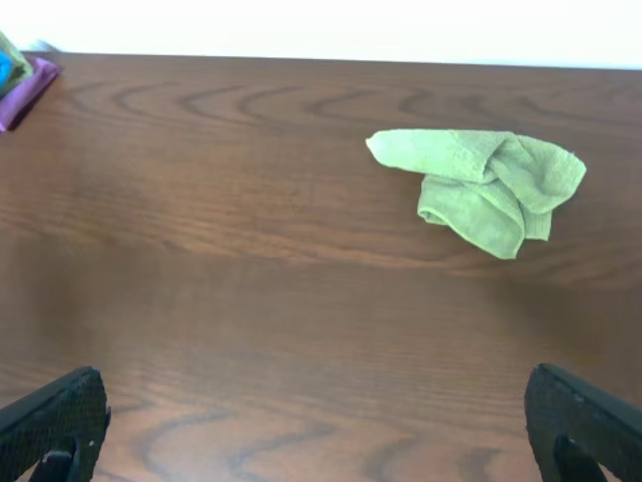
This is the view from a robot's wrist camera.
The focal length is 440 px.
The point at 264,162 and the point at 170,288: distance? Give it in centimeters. 20.9 cm
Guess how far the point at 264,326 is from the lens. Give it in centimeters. 49.1 cm
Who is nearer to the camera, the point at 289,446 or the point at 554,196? the point at 289,446
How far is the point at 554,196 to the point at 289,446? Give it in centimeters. 40.3 cm
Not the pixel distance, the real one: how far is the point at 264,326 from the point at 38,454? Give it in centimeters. 42.4 cm
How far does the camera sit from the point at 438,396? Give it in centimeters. 45.0 cm
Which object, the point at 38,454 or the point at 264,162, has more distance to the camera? the point at 264,162
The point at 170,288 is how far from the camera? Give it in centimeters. 51.7 cm
